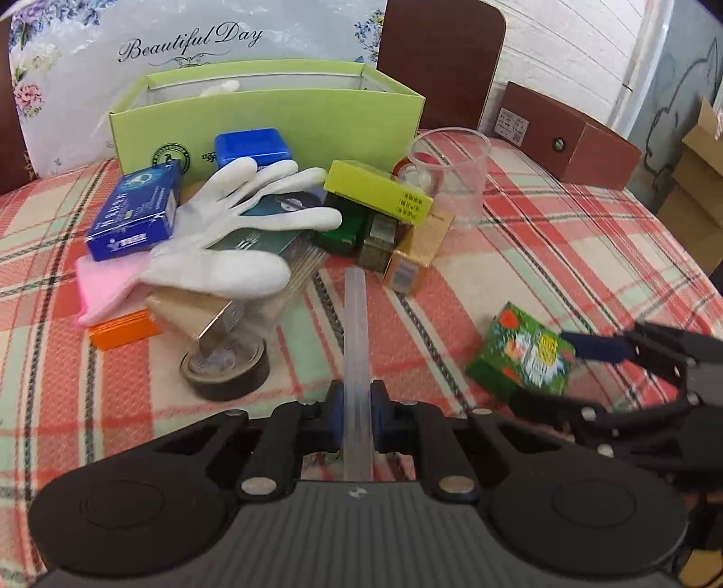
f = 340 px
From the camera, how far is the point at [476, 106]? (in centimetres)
The point at [476, 106] sits about 46.4cm away.
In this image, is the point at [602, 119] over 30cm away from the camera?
yes
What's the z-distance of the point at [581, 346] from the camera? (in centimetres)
19.1cm.
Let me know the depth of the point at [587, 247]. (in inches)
13.2in or so.
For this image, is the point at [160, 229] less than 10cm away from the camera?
no
